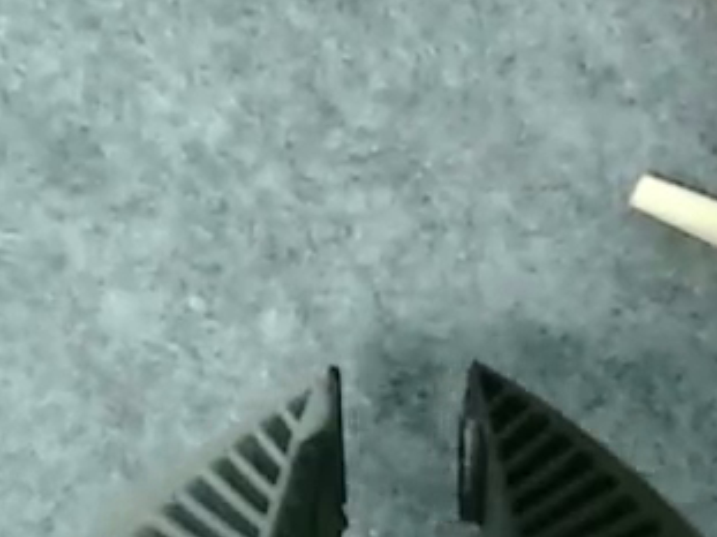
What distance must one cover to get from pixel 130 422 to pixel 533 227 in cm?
5.3

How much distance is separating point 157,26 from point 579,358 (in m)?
0.06

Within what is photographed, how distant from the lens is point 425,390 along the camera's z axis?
0.406 feet

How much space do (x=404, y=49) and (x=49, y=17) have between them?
0.04 metres

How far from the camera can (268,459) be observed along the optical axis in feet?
0.34

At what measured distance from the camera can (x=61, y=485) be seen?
12.6cm

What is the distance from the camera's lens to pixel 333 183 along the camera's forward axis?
0.12 m

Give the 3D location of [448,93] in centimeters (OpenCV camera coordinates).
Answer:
(1.0, -2.0, 11.9)

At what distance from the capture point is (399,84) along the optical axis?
0.390ft

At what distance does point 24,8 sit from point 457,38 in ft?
0.16

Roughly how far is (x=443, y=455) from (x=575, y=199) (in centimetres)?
3.4

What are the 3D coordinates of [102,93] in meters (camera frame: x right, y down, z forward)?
(-0.029, -0.020, 0.120)

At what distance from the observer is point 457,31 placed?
0.12 metres

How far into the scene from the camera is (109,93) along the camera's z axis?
0.394 ft

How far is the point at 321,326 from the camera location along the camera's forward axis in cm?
12.3

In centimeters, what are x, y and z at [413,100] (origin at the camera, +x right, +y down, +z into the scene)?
(0.6, -1.9, 11.9)

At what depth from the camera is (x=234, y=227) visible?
12.2 cm

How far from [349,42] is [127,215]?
32 mm
